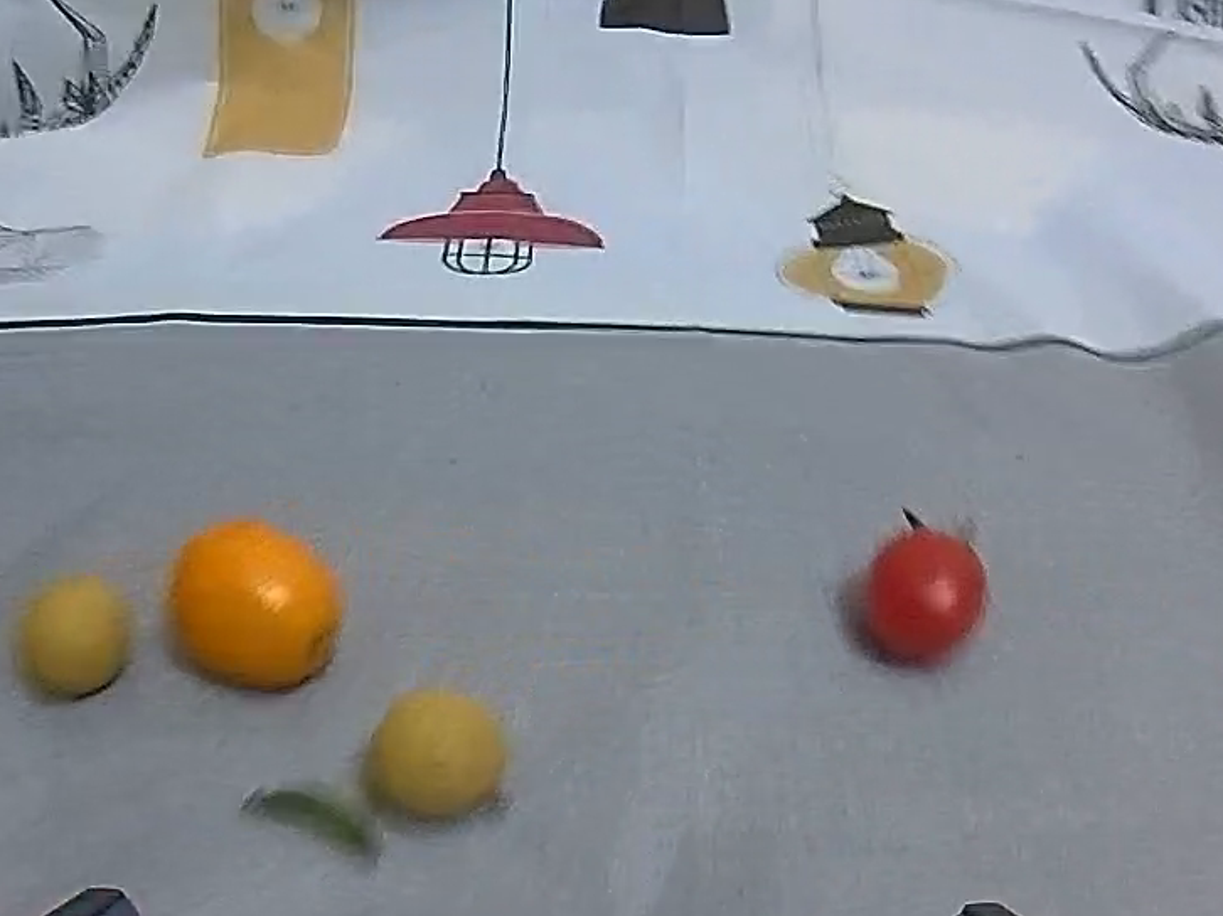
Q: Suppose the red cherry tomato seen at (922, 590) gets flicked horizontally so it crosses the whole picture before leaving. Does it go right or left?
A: left
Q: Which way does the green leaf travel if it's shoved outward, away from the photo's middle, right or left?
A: left
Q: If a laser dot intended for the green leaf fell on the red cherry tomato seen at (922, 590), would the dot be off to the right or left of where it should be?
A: right
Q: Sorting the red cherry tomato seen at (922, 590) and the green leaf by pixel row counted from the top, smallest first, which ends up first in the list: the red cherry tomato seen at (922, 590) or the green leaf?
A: the red cherry tomato
